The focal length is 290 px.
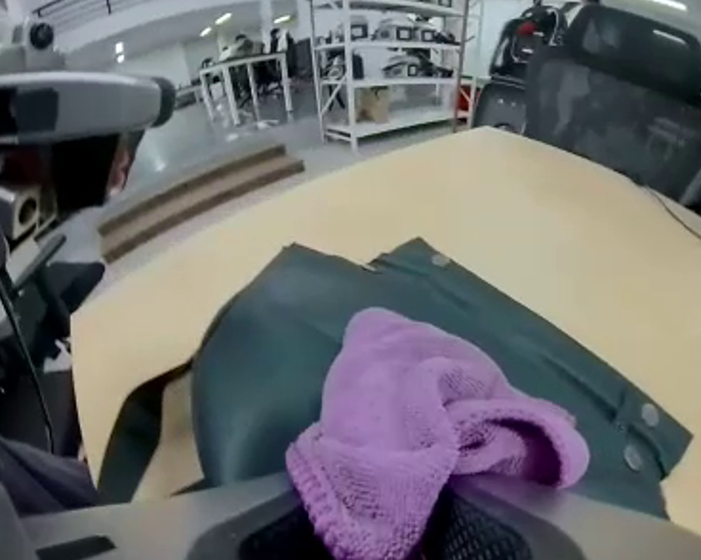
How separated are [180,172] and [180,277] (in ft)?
10.198

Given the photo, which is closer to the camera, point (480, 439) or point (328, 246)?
point (480, 439)

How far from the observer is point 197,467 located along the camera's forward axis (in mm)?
174

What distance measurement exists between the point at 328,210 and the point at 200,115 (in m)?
5.430

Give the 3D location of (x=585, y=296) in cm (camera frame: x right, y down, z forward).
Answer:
(24.1, 0.9, 23.9)

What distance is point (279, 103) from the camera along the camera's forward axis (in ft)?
14.036

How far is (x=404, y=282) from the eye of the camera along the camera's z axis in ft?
0.820

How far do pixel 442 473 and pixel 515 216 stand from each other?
0.389 m

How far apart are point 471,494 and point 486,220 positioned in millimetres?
360

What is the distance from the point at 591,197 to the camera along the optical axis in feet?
1.322

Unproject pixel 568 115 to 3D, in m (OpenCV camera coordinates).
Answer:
(0.540, -0.455, 0.584)

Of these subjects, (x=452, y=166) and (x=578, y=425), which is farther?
(x=452, y=166)

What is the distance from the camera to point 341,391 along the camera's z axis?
0.304ft

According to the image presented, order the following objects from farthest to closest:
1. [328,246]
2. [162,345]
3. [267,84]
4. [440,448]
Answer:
1. [267,84]
2. [328,246]
3. [162,345]
4. [440,448]

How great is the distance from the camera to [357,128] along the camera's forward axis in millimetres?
3014

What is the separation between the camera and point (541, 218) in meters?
0.354

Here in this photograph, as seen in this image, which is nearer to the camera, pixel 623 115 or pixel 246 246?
pixel 246 246

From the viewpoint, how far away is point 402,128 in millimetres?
3388

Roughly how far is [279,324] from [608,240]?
428mm

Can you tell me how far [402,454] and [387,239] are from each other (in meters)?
0.291

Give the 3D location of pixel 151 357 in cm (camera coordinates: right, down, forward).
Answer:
(-19.9, 6.9, 25.5)

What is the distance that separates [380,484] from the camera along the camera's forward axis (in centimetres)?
6.1

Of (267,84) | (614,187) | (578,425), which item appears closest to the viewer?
(578,425)
